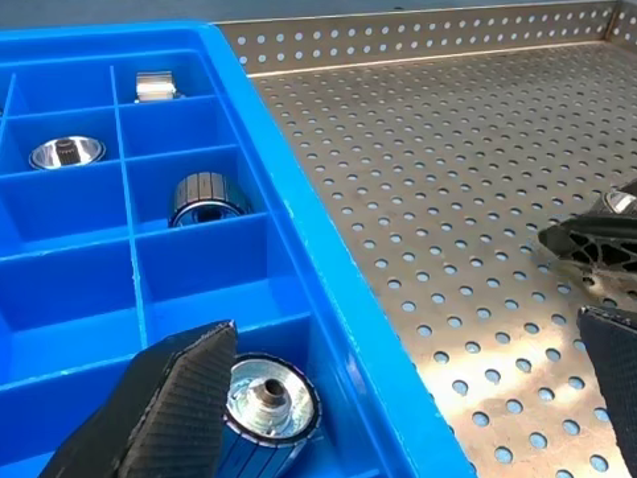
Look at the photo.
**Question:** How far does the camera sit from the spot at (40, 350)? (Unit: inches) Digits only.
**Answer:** 8.2

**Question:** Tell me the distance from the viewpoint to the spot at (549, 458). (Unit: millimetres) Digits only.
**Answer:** 178

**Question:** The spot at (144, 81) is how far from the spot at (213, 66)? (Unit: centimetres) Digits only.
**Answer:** 5.5

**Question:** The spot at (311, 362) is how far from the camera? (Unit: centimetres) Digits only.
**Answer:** 18.8

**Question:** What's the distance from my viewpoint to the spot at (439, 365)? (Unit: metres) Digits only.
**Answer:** 0.209

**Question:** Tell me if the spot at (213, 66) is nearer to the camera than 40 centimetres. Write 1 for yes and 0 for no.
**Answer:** 1

